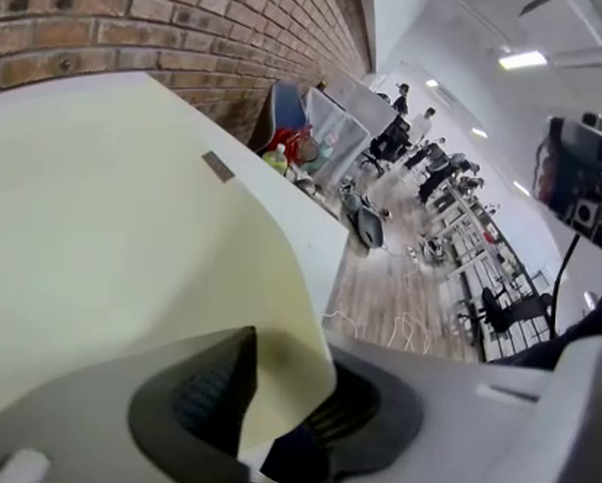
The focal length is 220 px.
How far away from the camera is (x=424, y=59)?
320.2 centimetres

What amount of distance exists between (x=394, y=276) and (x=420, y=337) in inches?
24.75

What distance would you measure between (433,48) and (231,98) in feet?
15.008

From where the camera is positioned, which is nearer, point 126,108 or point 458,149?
point 126,108

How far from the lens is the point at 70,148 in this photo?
0.166 metres

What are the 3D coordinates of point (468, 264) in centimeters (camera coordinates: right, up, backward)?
(264.3, -39.5, -312.4)

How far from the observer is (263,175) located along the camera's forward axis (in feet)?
1.203

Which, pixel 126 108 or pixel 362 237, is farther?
pixel 362 237

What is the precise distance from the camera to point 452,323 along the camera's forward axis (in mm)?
2406

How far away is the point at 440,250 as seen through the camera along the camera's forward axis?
3202 mm

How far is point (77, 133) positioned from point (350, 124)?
1.694 metres

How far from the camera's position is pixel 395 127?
3.089m

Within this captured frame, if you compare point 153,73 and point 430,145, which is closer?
point 153,73

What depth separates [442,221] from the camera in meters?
4.388

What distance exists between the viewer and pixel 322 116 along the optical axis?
5.164 ft

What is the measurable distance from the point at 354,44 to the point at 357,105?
2.500 ft

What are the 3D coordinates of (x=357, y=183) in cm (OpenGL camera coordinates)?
(79.7, 79.4, -296.6)

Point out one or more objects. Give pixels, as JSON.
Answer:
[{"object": "folder", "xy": [85, 234]}]
